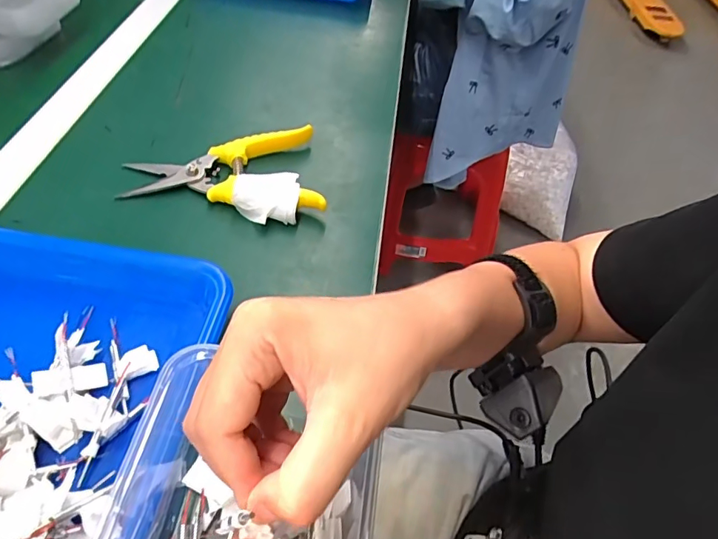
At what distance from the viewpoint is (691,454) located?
22.1cm

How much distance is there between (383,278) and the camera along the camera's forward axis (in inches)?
50.37

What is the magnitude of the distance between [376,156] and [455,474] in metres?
0.297

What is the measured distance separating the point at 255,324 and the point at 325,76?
0.424 metres

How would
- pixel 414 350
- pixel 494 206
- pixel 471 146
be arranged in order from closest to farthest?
1. pixel 414 350
2. pixel 471 146
3. pixel 494 206

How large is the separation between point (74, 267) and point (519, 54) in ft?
2.576

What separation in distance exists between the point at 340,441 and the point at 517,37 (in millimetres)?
813

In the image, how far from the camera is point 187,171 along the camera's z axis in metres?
0.419

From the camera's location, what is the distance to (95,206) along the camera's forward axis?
40.3cm

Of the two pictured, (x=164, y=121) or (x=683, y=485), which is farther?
(x=164, y=121)

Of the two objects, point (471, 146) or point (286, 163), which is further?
point (471, 146)

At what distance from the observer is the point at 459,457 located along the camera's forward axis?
0.436m

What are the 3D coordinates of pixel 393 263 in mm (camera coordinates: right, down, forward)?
(87, -16, 1248)

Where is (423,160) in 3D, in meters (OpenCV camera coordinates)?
(0.139, -0.238, 1.075)

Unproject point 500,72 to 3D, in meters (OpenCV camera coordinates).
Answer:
(0.255, -0.355, 0.892)

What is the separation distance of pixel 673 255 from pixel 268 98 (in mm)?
396

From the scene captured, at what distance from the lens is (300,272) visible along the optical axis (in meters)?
0.370

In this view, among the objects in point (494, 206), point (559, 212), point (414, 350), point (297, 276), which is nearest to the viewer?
point (414, 350)

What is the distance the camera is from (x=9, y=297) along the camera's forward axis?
0.328 meters

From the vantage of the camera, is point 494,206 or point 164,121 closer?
point 164,121

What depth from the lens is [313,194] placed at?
398 millimetres

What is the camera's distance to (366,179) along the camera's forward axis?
17.71 inches

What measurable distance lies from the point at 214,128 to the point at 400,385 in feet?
1.247
